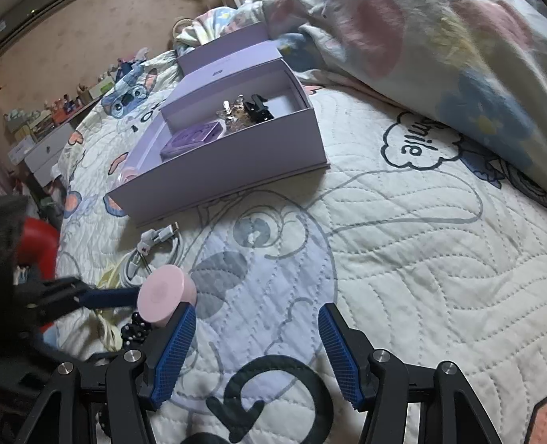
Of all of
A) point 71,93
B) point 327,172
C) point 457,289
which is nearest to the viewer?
point 457,289

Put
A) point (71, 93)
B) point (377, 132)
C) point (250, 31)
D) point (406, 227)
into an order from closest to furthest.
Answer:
point (406, 227)
point (377, 132)
point (250, 31)
point (71, 93)

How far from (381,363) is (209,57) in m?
0.635

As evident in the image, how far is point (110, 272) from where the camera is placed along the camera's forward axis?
219 millimetres

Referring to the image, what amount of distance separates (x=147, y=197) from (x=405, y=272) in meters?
0.238

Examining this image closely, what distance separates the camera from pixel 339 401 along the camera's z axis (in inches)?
4.08

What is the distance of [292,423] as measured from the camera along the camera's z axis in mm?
101

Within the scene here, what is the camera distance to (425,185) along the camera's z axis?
0.580ft

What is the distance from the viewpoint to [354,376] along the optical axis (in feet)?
0.218

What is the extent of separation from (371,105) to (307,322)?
282mm

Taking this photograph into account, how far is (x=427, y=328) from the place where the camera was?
11.5cm

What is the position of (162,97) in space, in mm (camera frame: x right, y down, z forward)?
(-336, -399, 645)

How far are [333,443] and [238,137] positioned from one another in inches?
8.67

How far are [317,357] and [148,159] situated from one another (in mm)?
315

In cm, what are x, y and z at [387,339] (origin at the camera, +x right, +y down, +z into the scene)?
(6.7, 6.6, 12.0)

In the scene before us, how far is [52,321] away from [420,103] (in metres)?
0.411

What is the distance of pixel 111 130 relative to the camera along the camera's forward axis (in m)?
0.609

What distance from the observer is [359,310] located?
13.8 cm

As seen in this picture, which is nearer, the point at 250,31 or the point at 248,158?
the point at 248,158

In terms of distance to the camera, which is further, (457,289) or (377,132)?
(377,132)

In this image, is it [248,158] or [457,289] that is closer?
[457,289]

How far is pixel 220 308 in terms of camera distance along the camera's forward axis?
16.3cm

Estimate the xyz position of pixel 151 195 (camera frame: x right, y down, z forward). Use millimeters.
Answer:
(-123, -28, 228)
